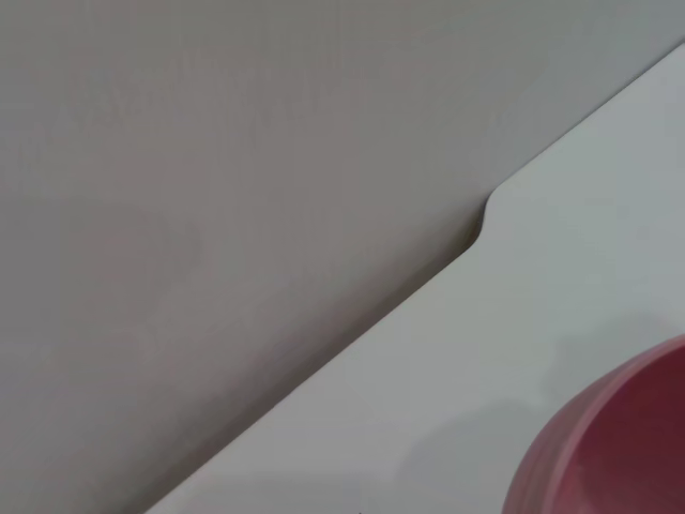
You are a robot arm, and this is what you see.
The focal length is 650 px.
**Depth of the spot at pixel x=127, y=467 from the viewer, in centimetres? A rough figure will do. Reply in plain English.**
Looking through the camera, the spot at pixel x=127, y=467 is about 34 cm away.

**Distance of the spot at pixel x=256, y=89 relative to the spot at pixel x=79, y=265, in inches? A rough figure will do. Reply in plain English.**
Taking depth into account, the spot at pixel x=79, y=265 and the spot at pixel x=256, y=89 are 4 in apart.

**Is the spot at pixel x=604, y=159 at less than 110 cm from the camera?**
yes

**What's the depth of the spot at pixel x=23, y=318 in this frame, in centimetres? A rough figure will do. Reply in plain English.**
Looking through the camera, the spot at pixel x=23, y=318 is about 25 cm away.

